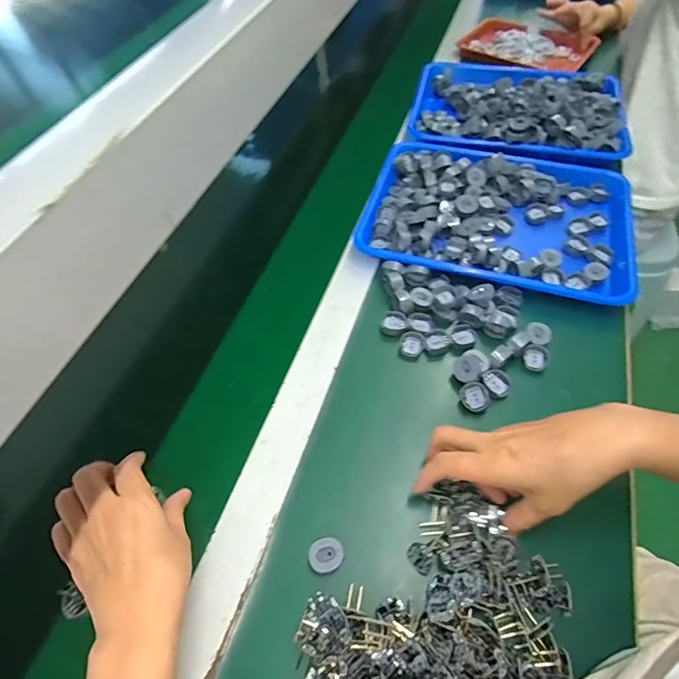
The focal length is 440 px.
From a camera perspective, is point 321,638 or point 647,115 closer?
point 321,638

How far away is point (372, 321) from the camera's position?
50.1 cm

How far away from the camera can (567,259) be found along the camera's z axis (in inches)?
21.63

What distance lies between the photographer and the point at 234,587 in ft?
1.18

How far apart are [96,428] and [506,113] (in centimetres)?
80.8

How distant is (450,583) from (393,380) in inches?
7.73

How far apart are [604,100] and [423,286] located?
43.2cm

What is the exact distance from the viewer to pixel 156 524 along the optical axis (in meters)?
0.32

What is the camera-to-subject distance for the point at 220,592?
358 mm

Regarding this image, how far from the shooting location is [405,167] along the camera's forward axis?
0.61m

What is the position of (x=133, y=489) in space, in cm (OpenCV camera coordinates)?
(-15.9, 11.6, 33.8)

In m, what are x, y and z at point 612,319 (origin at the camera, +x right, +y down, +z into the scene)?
(0.318, -0.023, 0.510)

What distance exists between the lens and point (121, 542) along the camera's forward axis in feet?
1.02

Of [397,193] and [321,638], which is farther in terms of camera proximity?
[397,193]

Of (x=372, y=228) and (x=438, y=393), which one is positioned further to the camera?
(x=372, y=228)

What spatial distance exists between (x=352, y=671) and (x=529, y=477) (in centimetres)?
19.1

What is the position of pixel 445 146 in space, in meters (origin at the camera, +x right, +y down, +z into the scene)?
(0.158, -0.288, 0.653)

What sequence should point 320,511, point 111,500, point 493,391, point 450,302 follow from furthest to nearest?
point 450,302 > point 493,391 > point 320,511 > point 111,500

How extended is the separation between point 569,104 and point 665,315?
97.8cm

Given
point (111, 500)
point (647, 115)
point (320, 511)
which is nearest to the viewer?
point (111, 500)

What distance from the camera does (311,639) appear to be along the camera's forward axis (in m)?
0.33

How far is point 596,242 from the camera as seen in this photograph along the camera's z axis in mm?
551

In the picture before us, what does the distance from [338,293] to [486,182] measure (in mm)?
263
